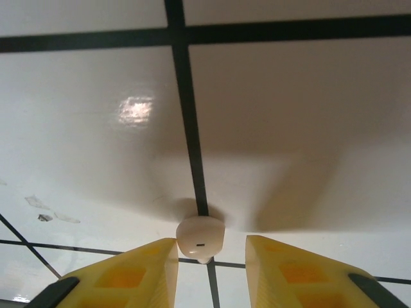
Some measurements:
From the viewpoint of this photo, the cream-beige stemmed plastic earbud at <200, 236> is 4 in away.
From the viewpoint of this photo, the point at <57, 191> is 4 in away.
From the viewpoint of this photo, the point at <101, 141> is 3 in away.
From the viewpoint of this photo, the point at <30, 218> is 5 in away.
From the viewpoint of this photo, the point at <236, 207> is 4 in away.
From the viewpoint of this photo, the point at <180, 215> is 4 in away.
